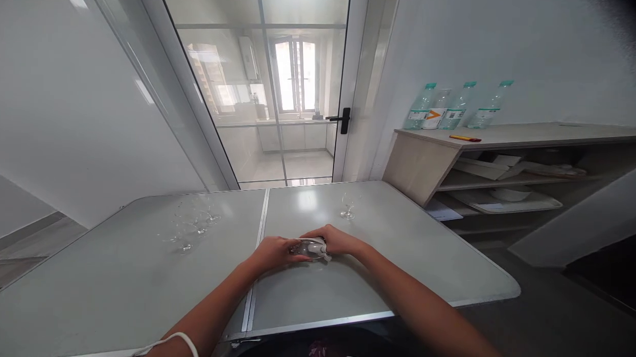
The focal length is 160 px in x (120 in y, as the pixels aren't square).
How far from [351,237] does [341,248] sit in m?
0.043

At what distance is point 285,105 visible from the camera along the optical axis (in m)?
2.882

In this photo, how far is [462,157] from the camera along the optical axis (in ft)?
2.623

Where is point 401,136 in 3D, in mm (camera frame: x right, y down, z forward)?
(353, -238, 709)

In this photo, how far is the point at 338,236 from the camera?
0.407 metres

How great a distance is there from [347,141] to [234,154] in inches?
54.20

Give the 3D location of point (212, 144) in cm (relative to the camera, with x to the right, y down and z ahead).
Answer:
(-59.3, -25.3, 83.5)

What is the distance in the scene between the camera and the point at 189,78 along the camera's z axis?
0.628m

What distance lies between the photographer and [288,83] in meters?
2.603

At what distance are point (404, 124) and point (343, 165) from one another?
0.458 meters

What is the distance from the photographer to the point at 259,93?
217.6cm

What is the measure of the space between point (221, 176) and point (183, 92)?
0.600 meters

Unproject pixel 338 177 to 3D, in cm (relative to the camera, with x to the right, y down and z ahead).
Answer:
(14.9, -0.6, 117.4)

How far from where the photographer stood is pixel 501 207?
2.838ft

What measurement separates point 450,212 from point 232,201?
142.4 centimetres

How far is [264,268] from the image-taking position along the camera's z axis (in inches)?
13.25

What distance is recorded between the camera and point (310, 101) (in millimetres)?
2800

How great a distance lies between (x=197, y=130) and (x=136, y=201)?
538mm
